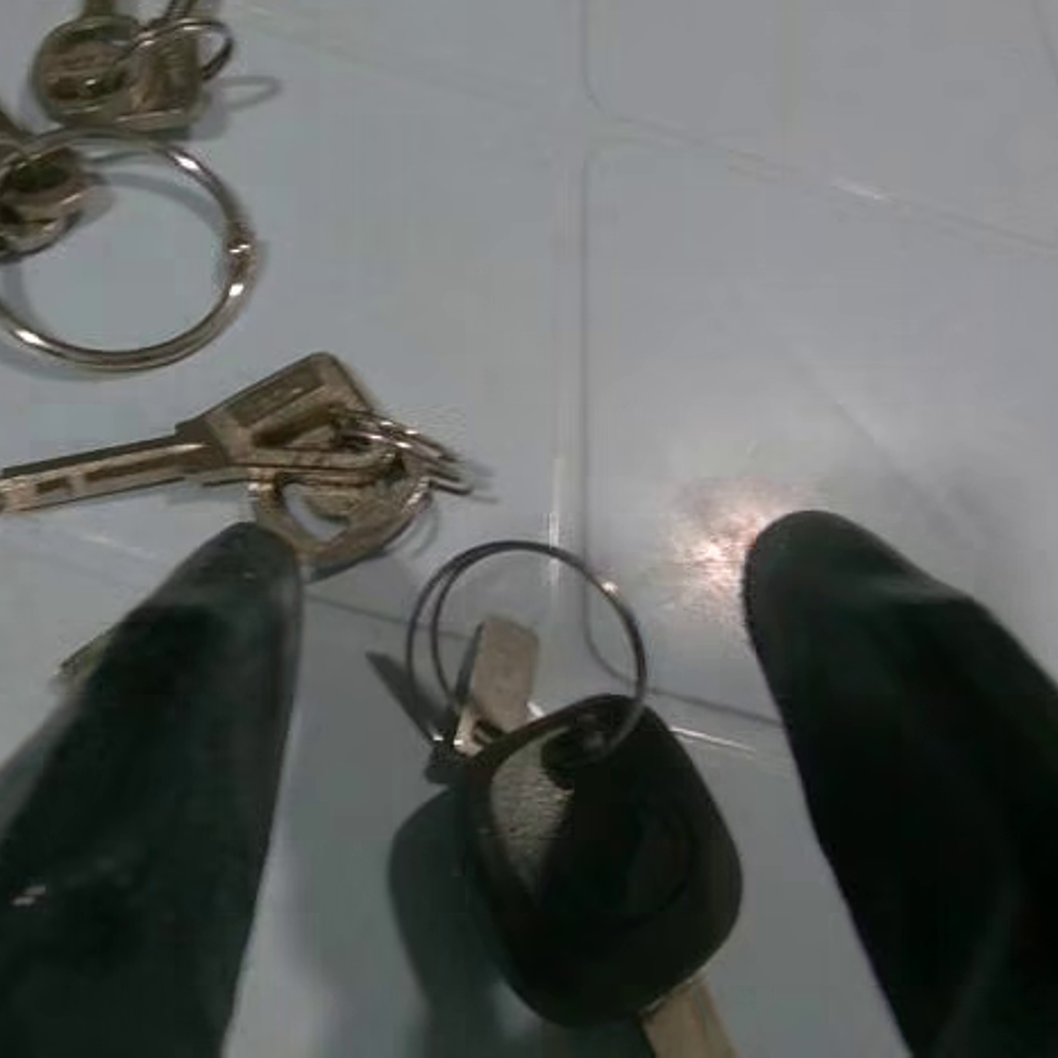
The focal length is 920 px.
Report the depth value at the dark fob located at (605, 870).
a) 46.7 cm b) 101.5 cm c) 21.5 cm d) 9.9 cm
d
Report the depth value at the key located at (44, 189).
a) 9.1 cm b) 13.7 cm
b
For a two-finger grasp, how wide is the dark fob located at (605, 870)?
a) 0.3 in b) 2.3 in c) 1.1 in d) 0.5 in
c
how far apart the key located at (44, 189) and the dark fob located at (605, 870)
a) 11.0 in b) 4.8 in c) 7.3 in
b
